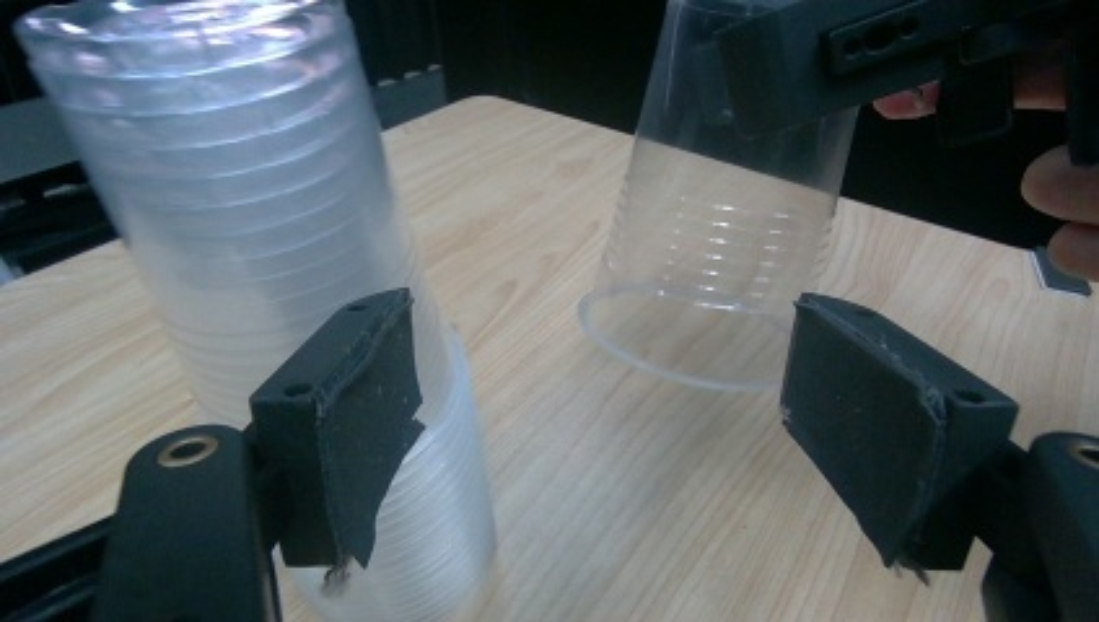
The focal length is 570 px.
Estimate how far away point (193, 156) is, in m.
0.094
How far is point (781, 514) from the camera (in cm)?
21.9
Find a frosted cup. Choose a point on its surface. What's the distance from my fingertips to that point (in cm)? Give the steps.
Where the fingertips would meet: at (597, 348), depth ~ 11.4 cm
Frosted cup: at (727, 200), depth ~ 13.4 cm
Ahead = object depth - fingertip depth = 13.4 - 11.4 = 2.0 cm
Right of the fingertips ~ 3.3 cm
Down from the fingertips ~ -3.4 cm
Straight-line distance = sqrt(ahead**2 + right**2 + down**2) = sqrt(2.0**2 + 3.3**2 + (-3.4)**2) = 5.1 cm
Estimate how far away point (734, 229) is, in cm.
13.6
